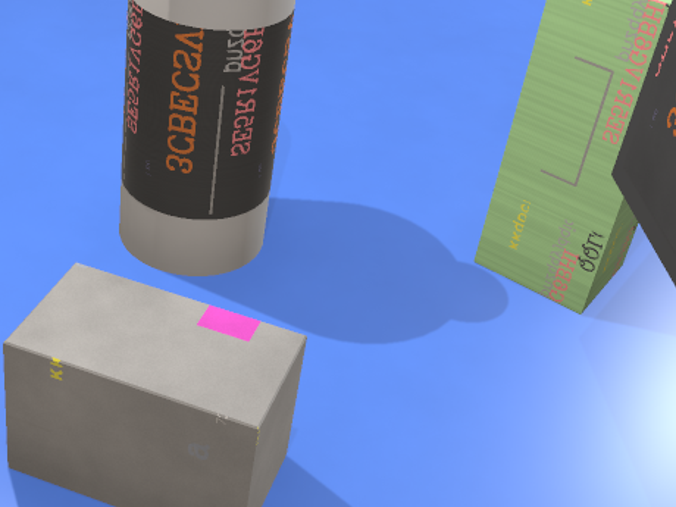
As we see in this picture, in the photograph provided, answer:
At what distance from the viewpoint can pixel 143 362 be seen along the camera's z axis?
0.43 m

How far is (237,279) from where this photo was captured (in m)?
0.61

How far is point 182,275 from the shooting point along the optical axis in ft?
1.99

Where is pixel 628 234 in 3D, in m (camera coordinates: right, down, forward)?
(0.177, -0.012, 0.650)

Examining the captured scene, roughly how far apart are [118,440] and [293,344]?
8.4 cm

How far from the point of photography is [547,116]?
58.9cm

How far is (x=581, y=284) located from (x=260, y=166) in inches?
7.89

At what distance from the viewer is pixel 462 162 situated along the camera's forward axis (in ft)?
2.50

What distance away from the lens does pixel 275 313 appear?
59.2cm

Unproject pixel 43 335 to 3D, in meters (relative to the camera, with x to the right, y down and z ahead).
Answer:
(-0.123, 0.034, 0.438)

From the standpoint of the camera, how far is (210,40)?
0.52 metres

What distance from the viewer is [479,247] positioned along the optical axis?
65.4 cm

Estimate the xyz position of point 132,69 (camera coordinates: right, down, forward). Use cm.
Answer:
(-10.8, -9.7, 55.2)

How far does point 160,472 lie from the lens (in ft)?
1.46
